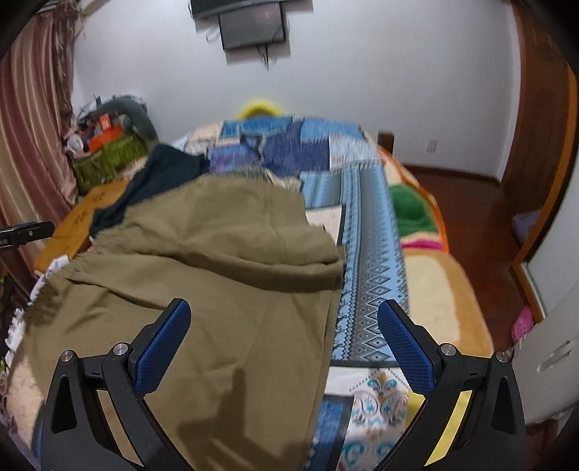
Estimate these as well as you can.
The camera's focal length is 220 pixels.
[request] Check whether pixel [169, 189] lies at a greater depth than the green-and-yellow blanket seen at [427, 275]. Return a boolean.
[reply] True
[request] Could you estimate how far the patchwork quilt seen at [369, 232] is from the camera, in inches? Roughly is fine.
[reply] 12
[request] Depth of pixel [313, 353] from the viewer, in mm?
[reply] 180
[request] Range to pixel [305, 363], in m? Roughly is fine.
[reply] 0.17
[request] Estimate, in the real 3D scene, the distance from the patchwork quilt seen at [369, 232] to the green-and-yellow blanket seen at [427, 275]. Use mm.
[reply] 113
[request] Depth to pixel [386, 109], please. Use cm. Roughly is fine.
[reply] 120
